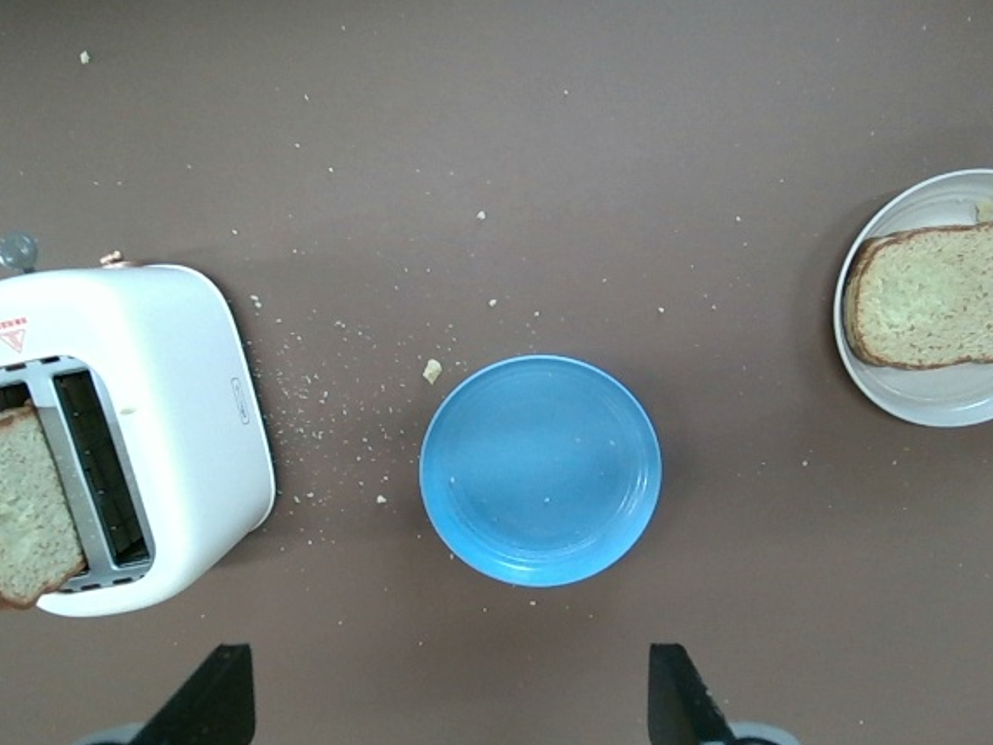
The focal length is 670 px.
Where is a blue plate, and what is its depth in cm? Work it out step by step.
Location: (543, 449)
Edges: (421, 457), (658, 484)
Size in the image = √((658 - 421)² + (484 - 457)²) = 239 px
Actual size ≈ 19.6 cm
Depth = focal length · actual size / size in the image = 670 · 19.6 / 239 = 54.9 cm
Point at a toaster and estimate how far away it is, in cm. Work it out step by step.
Location: (122, 352)
Edges: (59, 271), (167, 597)
Size in the image = √((167 - 59)² + (597 - 271)²) = 343 px
Actual size ≈ 21.3 cm
Depth = focal length · actual size / size in the image = 670 · 21.3 / 343 = 41.6 cm
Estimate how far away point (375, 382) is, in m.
0.56
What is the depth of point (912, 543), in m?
0.58
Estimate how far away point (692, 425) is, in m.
0.56
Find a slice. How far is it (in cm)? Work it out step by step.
Location: (938, 293)
Edges: (938, 228), (946, 366)
Size in the image = √((946 - 938)² + (366 - 228)²) = 138 px
Actual size ≈ 10.7 cm
Depth = focal length · actual size / size in the image = 670 · 10.7 / 138 = 51.9 cm
